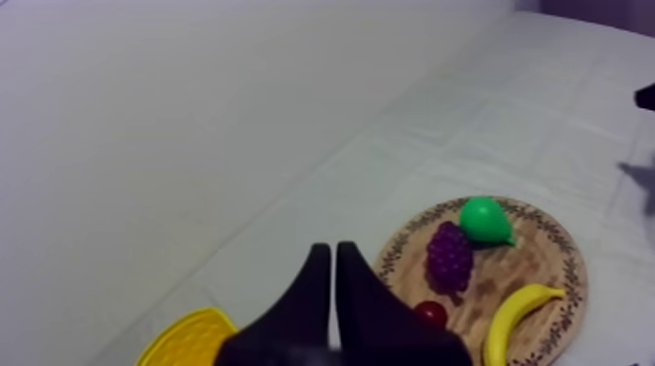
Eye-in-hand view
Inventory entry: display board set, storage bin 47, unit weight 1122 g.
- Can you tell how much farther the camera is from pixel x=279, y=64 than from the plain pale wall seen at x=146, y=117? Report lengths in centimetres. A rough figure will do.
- It's 12 cm farther away.
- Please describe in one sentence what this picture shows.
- Beyond two dark gripper fingers, a round wooden-looking board with a patterned rim holds a banana, a bunch of purple grapes, a green pear-shaped item and a round red item on a pale surface, with part of a yellow object at the lower edge.
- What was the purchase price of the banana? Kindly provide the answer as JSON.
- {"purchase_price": null, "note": "The price cannot be determined from the photo."}
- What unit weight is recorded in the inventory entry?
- 1122 g
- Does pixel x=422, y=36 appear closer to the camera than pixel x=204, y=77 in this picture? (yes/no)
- no
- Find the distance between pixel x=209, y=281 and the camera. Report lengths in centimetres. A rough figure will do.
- That's 70 cm.
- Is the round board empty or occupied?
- Occupied
